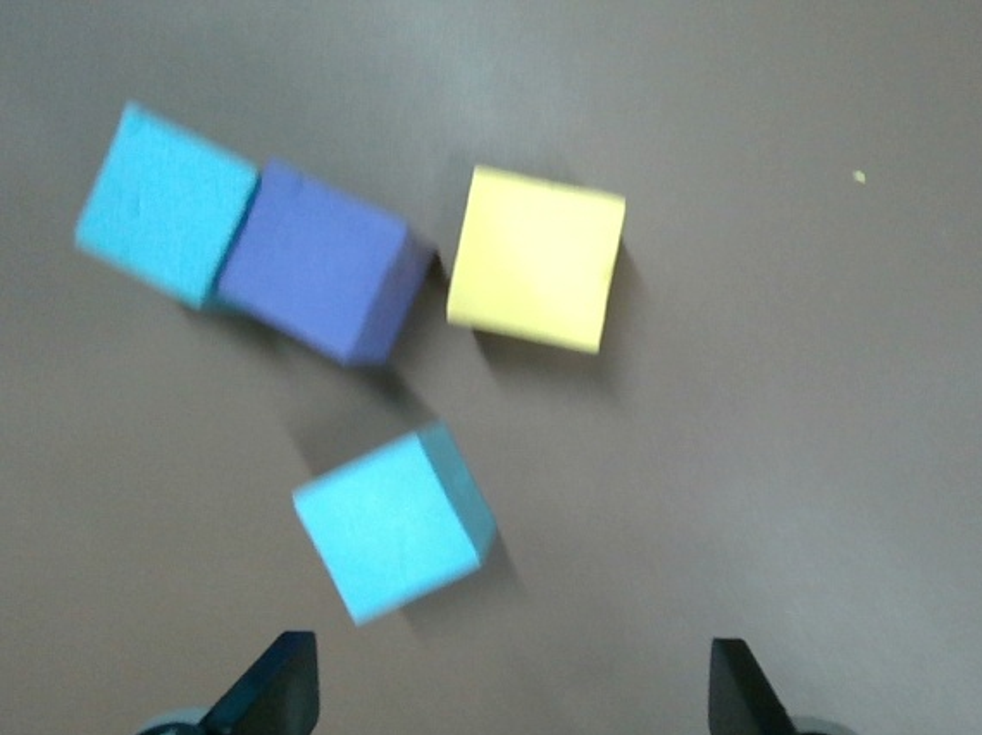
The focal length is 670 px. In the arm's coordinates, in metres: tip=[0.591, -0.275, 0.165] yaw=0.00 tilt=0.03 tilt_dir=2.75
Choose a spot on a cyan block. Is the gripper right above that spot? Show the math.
Cyan block: pixel (169, 197)
Spot straight below the gripper: (544, 519)
Gap right in the picture ≈ -0.144 m
Gap up in the picture ≈ 0.147 m
Picture right, in the arm's axes = (cos(yaw), sin(yaw)) = (cos(0.00), sin(0.00)) = (1.000, 0.000)
Picture up, in the arm's axes = (-sin(yaw), cos(yaw)) = (0.000, 1.000)
Move = gap right × picture right + gap up × picture up = -0.144 × (1.000, 0.000) + 0.147 × (0.000, 1.000) = (-0.144, 0.147) m
Goal = tip + move = (0.591, -0.275) + (-0.144, 0.147) = (0.447, -0.128) m
Length of the move = √((-0.144)² + 0.147²) = 0.206 m
Lined up (within 0.02 m)? 0.206 ≥ 0.02, so no
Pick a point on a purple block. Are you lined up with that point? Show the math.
Purple block: pixel (323, 265)
Spot straight below the gripper: (544, 519)
Gap right in the picture ≈ -0.084 m
Gap up in the picture ≈ 0.118 m
Picture right, in the arm's axes = (cos(yaw), sin(yaw)) = (cos(0.00), sin(0.00)) = (1.000, 0.000)
Picture up, in the arm's axes = (-sin(yaw), cos(yaw)) = (0.000, 1.000)
Move = gap right × picture right + gap up × picture up = -0.084 × (1.000, 0.000) + 0.118 × (0.000, 1.000) = (-0.084, 0.118) m
Goal = tip + move = (0.591, -0.275) + (-0.084, 0.118) = (0.507, -0.157) m
Length of the move = √((-0.084)² + 0.118²) = 0.145 m
Lined up (within 0.02 m)? 0.145 ≥ 0.02, so no
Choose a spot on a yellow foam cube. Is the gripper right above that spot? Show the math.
Yellow foam cube: pixel (538, 240)
Spot straight below the gripper: (544, 519)
Gap right in the picture ≈ 0.002 m
Gap up in the picture ≈ 0.125 m
Picture right, in the arm's axes = (cos(yaw), sin(yaw)) = (cos(0.00), sin(0.00)) = (1.000, 0.000)
Picture up, in the arm's axes = (-sin(yaw), cos(yaw)) = (0.000, 1.000)
Move = gap right × picture right + gap up × picture up = 0.002 × (1.000, 0.000) + 0.125 × (0.000, 1.000) = (0.002, 0.125) m
Goal = tip + move = (0.591, -0.275) + (0.002, 0.125) = (0.593, -0.150) m
Length of the move = √(0.002² + 0.125²) = 0.125 m
Lined up (within 0.02 m)? 0.125 ≥ 0.02, so no
